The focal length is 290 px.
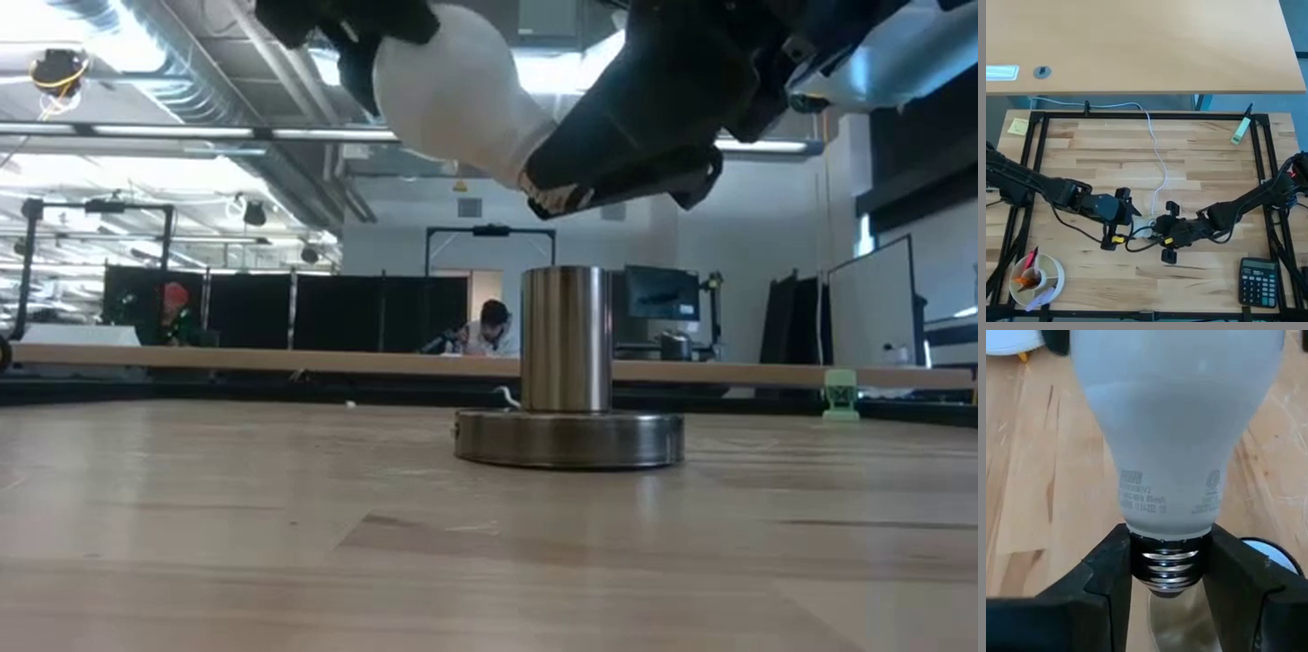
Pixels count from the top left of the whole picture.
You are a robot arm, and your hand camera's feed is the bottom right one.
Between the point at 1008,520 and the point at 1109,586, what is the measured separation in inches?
8.18

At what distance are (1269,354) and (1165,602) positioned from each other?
0.554 ft

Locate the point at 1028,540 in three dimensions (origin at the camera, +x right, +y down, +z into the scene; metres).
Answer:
(-0.094, 0.039, 0.228)

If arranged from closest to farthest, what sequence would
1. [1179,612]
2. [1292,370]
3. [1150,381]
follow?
[1150,381], [1179,612], [1292,370]

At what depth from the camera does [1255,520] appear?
0.222 meters

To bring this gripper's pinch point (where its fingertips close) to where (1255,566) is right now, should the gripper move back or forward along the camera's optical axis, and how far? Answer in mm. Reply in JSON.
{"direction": "back", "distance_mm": 38}

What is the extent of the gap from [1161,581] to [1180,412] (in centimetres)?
5.6

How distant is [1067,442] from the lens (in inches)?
10.88

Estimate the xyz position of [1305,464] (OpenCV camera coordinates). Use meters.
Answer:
(0.132, -0.022, 0.243)

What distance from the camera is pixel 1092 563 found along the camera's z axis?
7.2cm

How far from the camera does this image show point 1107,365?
0.074 metres

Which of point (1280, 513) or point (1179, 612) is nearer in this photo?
point (1179, 612)

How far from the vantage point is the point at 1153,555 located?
94 millimetres

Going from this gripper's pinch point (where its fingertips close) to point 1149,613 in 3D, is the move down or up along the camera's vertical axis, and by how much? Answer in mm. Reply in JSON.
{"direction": "down", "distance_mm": 64}

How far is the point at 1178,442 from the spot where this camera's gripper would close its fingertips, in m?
0.044

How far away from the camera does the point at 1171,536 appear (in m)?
0.093

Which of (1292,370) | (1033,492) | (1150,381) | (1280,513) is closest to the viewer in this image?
(1150,381)

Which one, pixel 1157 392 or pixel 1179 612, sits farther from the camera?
pixel 1179 612

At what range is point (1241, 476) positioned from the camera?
0.793ft

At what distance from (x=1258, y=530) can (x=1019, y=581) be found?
0.596 ft

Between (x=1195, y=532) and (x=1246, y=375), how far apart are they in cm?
4.8

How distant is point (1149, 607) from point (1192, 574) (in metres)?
0.114

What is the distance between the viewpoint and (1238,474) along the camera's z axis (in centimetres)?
24.3

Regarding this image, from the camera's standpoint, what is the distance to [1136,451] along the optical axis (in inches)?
3.27

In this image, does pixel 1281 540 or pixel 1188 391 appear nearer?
pixel 1188 391

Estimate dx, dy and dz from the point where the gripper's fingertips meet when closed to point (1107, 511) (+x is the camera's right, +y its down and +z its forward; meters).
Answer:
(-0.041, -0.002, 0.126)

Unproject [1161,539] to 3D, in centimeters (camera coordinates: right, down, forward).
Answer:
(0.4, 1.6, 9.4)
